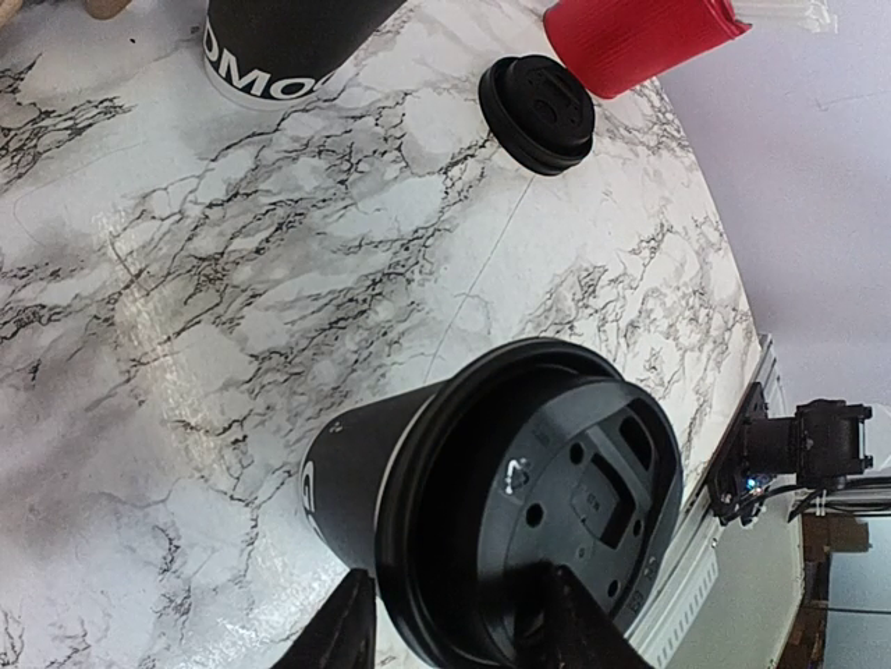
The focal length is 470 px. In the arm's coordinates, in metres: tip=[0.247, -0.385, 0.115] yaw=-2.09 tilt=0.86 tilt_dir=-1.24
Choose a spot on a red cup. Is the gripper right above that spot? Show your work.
Red cup: pixel (614, 42)
Going straight down, the gripper lands at: (458, 588)
Offset right in the picture ≈ 0.205 m
Offset up in the picture ≈ 0.327 m
Picture right, in the arm's axes = (cos(yaw), sin(yaw)) = (cos(-2.09), sin(-2.09)) = (-0.496, -0.868)
Picture up, in the arm's axes = (-sin(yaw), cos(yaw)) = (0.868, -0.496)
Move = offset right * picture right + offset up * picture up = 0.205 * (-0.496, -0.868) + 0.327 * (0.868, -0.496) = (0.182, -0.340) m
Goal = tip + move = (0.247, -0.385) + (0.182, -0.340) = (0.429, -0.725) m
Distance to move = sqrt(0.182^2 + (-0.340)^2) = 0.386 m
Lined up (within 0.02 m)? 0.386 >= 0.02, so no
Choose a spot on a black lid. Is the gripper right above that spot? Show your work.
Black lid: pixel (536, 105)
Going straight down, the gripper lands at: (458, 588)
Offset right in the picture ≈ 0.126 m
Offset up in the picture ≈ 0.230 m
Picture right, in the arm's axes = (cos(yaw), sin(yaw)) = (cos(-2.09), sin(-2.09)) = (-0.496, -0.868)
Picture up, in the arm's axes = (-sin(yaw), cos(yaw)) = (0.868, -0.496)
Move = offset right * picture right + offset up * picture up = 0.126 * (-0.496, -0.868) + 0.230 * (0.868, -0.496) = (0.137, -0.223) m
Goal = tip + move = (0.247, -0.385) + (0.137, -0.223) = (0.384, -0.608) m
Distance to move = sqrt(0.137^2 + (-0.223)^2) = 0.262 m
Lined up (within 0.02 m)? 0.262 >= 0.02, so no
